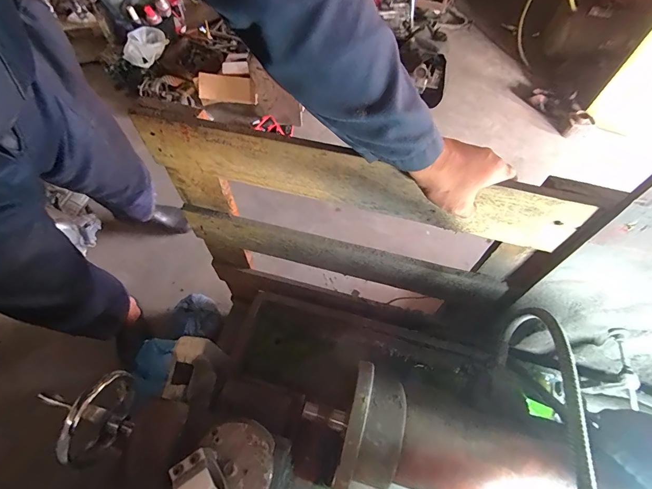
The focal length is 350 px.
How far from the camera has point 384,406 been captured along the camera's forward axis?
39.7 cm

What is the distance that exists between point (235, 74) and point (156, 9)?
2.167 feet

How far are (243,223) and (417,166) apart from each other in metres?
0.384

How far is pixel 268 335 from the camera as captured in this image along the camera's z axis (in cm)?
72.4

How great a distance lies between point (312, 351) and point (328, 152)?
0.433 metres

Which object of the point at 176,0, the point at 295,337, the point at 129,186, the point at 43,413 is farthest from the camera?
the point at 176,0

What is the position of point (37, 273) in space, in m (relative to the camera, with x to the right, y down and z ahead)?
(-0.511, 0.050, 0.611)

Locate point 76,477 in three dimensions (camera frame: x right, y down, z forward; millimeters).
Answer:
(-761, 710, 1053)

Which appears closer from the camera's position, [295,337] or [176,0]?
[295,337]

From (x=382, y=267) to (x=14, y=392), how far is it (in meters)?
1.346

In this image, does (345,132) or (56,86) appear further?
(56,86)

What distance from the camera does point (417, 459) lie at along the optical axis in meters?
0.377

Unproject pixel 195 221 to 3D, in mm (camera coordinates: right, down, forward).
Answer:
(-261, -47, 693)

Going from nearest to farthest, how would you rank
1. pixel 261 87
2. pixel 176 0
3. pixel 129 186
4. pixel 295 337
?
pixel 295 337 → pixel 129 186 → pixel 261 87 → pixel 176 0

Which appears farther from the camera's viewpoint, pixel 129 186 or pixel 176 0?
pixel 176 0

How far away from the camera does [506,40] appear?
2.231 meters

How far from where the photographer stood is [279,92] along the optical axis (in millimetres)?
1613

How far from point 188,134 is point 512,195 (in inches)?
16.78

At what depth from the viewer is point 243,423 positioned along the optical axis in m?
0.472

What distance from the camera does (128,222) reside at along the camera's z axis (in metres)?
1.392

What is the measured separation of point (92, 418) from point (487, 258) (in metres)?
0.636

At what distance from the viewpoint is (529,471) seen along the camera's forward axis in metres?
0.367

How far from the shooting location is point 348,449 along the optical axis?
1.152ft
